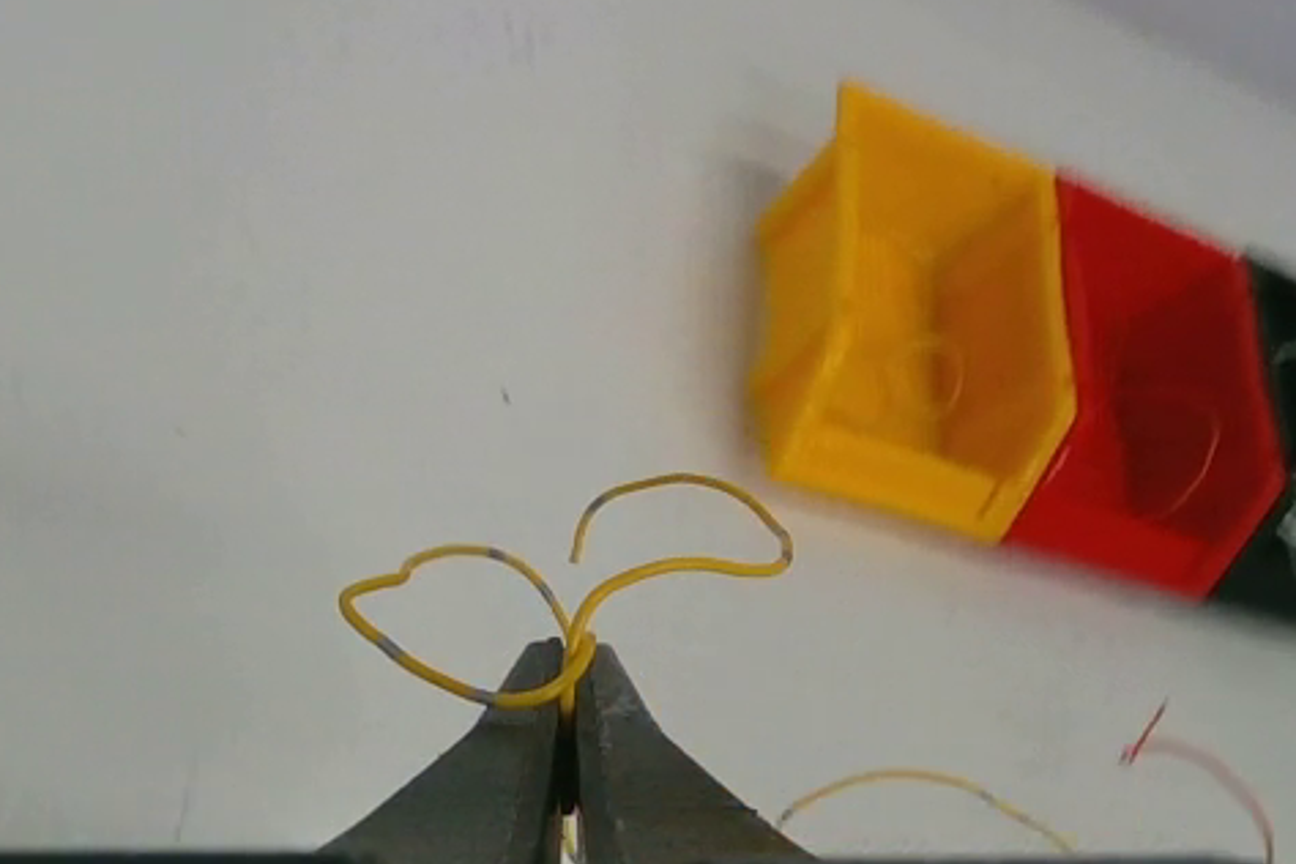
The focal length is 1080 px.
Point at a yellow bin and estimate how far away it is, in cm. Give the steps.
Location: (911, 381)
Edges: (766, 267), (1067, 356)
Size in pixels = √((1067 − 766)² + (356 − 267)²) = 314 px
True size ≈ 14.0 cm
Depth = focal length × true size ÷ size in pixels = 1080 × 14.0 ÷ 314 = 48.2 cm
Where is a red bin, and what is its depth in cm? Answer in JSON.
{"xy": [1166, 471], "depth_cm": 54.1}
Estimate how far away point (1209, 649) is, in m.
0.55
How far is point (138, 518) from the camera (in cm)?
37.7
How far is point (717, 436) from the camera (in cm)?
47.9
